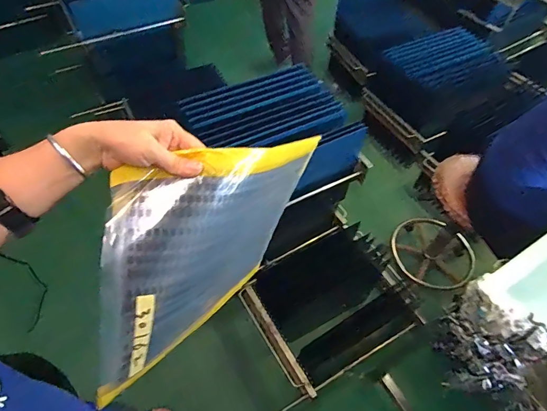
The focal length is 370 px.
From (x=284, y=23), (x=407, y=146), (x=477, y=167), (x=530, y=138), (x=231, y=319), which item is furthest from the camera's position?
(x=284, y=23)

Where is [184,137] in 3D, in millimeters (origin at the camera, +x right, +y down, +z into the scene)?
(-100, -76, 408)

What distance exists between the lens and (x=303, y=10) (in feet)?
7.40

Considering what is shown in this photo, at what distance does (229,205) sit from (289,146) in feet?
0.41

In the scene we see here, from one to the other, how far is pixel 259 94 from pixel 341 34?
159.7 cm

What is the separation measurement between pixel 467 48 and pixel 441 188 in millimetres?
1169

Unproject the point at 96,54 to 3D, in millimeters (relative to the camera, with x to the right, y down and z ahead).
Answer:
(-773, -656, 1576)

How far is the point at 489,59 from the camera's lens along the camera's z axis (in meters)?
2.32

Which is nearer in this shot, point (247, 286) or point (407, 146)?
point (247, 286)

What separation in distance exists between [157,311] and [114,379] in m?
0.09

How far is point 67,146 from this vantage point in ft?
1.23

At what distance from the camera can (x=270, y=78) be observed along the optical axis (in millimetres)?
1144

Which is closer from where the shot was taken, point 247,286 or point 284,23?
point 247,286

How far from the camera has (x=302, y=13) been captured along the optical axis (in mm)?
2261

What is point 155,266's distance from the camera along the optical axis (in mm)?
394

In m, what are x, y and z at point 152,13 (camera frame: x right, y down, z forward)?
(-0.522, -0.826, 1.569)

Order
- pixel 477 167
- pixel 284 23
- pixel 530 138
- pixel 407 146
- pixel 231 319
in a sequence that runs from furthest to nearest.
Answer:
pixel 284 23
pixel 407 146
pixel 231 319
pixel 477 167
pixel 530 138

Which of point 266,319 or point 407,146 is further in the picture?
point 407,146

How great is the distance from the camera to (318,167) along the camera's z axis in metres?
1.10

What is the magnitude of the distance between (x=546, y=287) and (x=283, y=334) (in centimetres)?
68.5

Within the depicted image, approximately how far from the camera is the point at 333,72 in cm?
226.4

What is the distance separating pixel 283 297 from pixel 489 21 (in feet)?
6.52

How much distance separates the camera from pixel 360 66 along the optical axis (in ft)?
6.72
